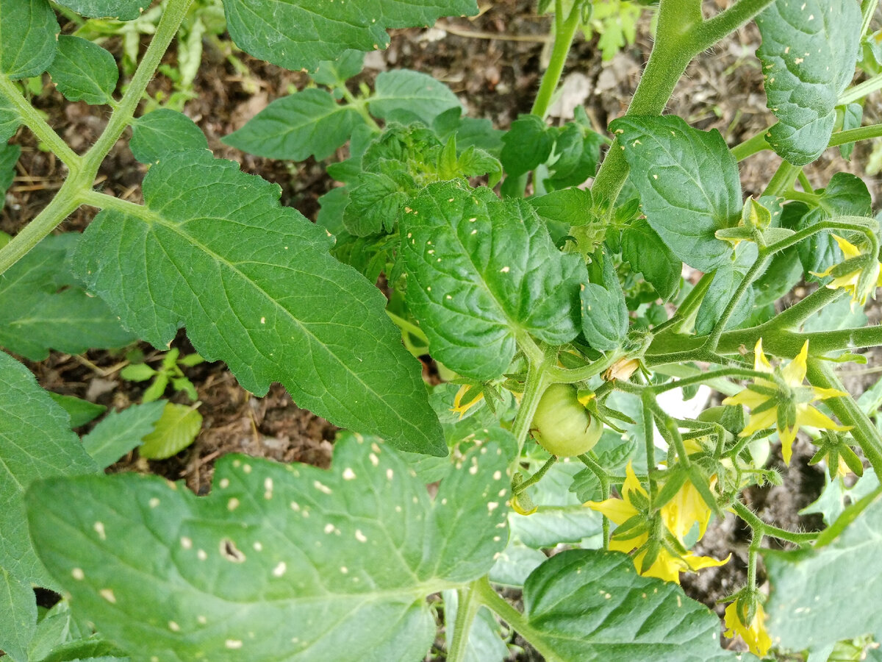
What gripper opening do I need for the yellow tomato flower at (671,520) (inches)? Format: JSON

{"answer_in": 1.2}

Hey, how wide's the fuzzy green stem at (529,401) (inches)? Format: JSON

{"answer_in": 0.2}

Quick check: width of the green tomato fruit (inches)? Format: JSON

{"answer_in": 0.7}

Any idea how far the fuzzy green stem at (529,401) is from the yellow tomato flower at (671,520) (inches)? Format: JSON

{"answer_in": 1.8}

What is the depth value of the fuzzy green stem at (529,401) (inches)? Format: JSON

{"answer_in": 9.6}

